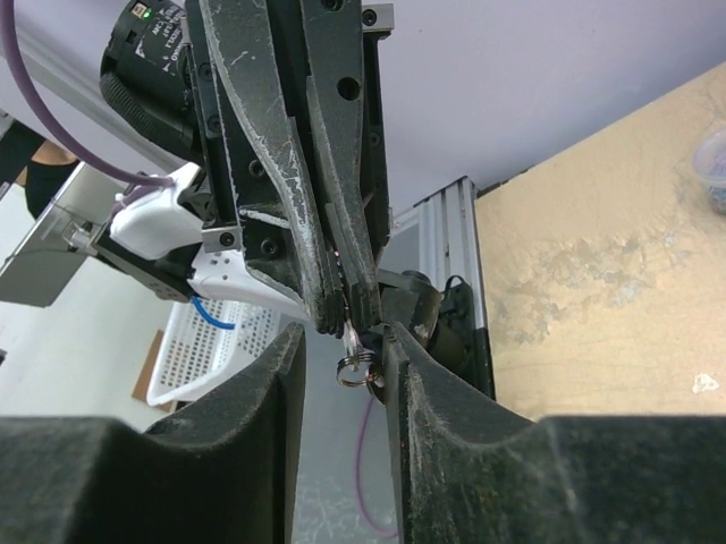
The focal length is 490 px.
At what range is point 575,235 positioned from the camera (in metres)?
0.55

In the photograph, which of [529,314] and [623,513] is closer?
[623,513]

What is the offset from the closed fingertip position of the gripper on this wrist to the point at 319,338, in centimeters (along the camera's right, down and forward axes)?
(-6.4, 8.8, 63.1)

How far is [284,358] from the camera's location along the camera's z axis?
0.11 m

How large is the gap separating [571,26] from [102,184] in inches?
38.22

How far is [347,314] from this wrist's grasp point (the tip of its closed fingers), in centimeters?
1.6

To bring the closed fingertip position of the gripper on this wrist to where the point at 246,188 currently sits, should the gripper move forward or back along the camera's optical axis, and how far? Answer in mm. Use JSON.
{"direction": "forward", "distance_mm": 32}

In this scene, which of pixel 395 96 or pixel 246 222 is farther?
pixel 395 96

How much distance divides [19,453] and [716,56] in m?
0.72

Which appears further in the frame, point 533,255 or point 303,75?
point 533,255

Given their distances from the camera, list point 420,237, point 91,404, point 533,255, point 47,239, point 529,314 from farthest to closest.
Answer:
point 91,404 → point 47,239 → point 420,237 → point 533,255 → point 529,314

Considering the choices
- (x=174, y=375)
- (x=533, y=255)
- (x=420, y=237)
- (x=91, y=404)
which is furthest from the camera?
(x=91, y=404)

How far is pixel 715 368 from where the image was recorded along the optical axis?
38.5 centimetres

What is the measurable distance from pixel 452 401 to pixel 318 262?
6.1 cm

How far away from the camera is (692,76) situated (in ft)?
1.90

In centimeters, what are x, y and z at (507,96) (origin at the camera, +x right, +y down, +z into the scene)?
(18.0, -21.9, 62.1)

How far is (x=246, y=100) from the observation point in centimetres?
15.6

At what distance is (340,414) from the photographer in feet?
2.13

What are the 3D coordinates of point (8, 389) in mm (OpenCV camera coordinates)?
(-1642, 544, 2204)

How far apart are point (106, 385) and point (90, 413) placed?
15.7 cm

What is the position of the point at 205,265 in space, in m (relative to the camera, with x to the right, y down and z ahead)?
(-0.171, -0.007, 0.530)

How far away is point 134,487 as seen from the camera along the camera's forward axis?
0.04 metres

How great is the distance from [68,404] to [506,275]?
8.160 feet

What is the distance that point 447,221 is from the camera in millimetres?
712

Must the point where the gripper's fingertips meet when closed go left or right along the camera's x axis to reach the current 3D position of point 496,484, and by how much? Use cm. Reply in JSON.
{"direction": "right", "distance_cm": 1.8}

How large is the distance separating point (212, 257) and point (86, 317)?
7.960 feet

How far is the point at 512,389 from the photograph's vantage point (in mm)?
501
